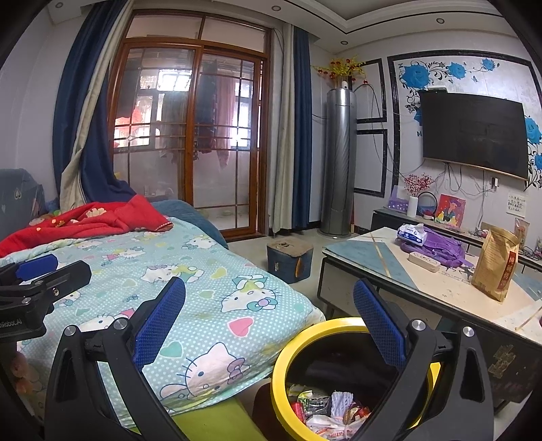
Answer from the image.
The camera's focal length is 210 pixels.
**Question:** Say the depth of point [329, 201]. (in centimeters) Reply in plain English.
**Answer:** From the lens, point [329, 201] is about 239.6 cm away.

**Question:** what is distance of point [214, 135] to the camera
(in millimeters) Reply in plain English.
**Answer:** From the viewpoint of this photo, point [214, 135] is 1971 mm away.

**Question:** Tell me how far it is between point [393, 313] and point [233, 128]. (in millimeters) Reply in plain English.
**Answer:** distance from point [393, 313] to point [233, 128] is roughly 2291 mm

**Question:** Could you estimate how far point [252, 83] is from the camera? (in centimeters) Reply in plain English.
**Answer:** From the viewpoint of this photo, point [252, 83] is 201.8 cm away.

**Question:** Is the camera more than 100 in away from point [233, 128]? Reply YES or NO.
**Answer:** NO

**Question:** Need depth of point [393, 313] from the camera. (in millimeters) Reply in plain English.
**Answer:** Seen from the camera, point [393, 313] lies at a depth of 76 mm.

